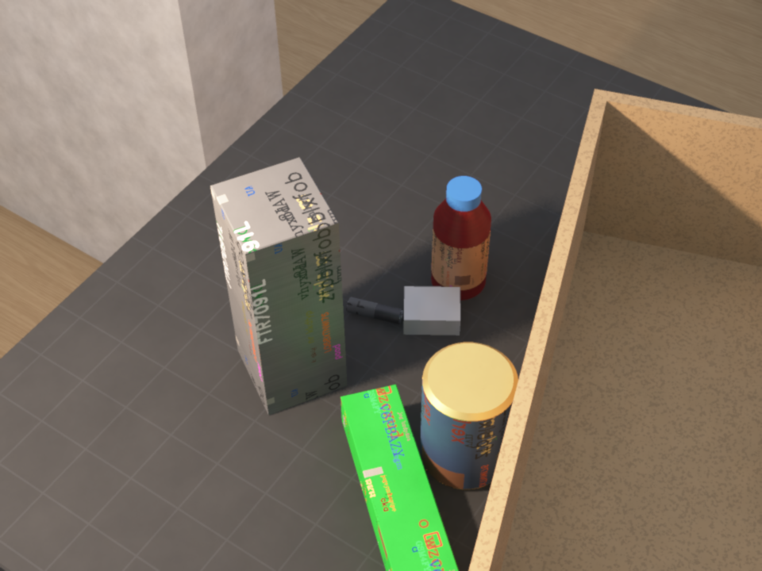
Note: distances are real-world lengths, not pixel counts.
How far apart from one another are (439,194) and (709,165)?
0.891ft

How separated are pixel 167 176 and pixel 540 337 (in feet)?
3.925

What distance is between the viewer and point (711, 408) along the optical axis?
103.7 cm

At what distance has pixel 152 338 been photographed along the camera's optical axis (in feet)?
3.591

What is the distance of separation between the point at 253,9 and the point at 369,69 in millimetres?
527

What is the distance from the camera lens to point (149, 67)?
1.780 meters

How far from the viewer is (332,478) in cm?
100.0

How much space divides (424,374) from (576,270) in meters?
0.266

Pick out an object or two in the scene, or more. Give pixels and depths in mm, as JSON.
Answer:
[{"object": "can", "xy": [465, 413], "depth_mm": 909}, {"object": "block", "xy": [432, 310], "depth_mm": 1085}]

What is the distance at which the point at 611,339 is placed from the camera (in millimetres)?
1086

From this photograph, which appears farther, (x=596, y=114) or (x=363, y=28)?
(x=363, y=28)

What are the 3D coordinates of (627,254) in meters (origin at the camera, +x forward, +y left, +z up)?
(1.150, -0.234, 0.030)

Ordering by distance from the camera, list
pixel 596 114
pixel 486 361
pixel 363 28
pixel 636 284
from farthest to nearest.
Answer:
pixel 363 28
pixel 636 284
pixel 596 114
pixel 486 361

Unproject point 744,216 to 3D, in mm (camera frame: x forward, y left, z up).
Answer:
(1096, -329, 63)

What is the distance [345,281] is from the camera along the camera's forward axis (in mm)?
1135

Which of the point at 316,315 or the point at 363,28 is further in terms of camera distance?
the point at 363,28

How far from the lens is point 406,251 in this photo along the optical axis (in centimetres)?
115.8

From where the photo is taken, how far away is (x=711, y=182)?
107.7 centimetres
